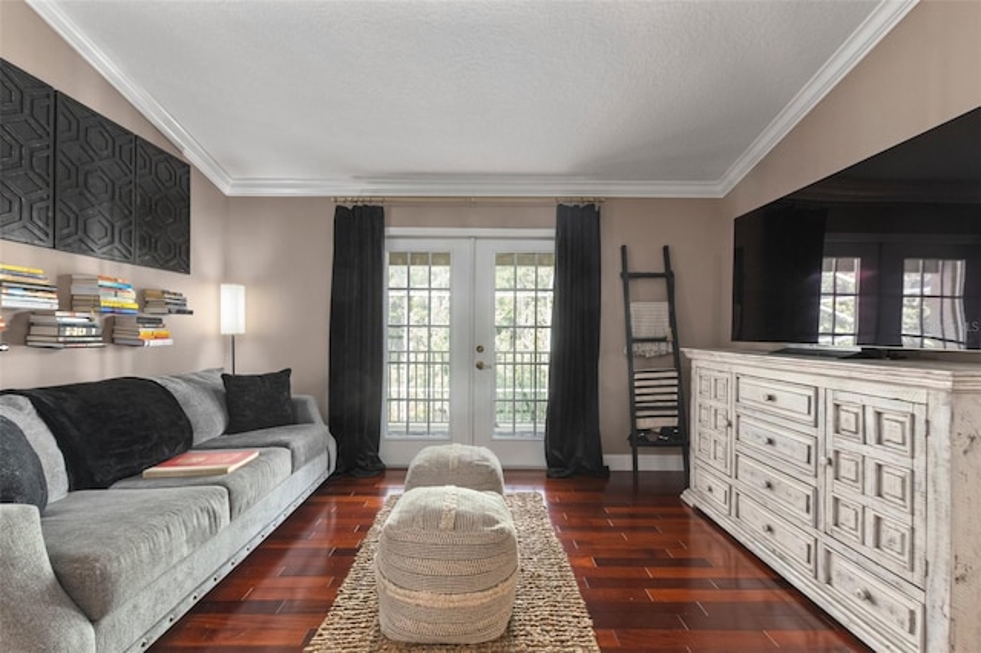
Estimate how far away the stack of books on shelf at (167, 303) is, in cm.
343.5
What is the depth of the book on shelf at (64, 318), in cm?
257.3
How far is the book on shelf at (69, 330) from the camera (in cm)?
259.4
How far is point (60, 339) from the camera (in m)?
2.555
